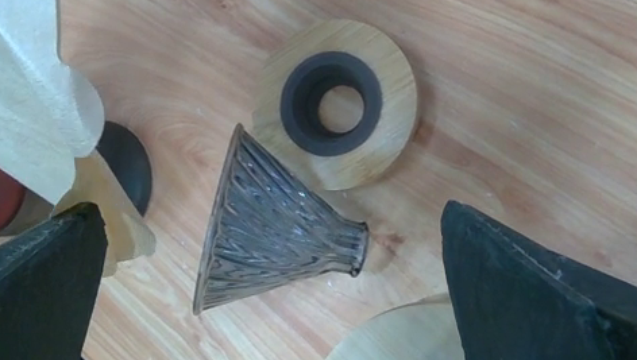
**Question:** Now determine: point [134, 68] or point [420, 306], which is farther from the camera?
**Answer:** point [134, 68]

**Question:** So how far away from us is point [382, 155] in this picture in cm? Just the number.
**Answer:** 32.3

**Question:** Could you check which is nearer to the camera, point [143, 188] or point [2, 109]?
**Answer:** point [2, 109]

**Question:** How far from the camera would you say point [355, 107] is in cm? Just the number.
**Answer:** 35.1

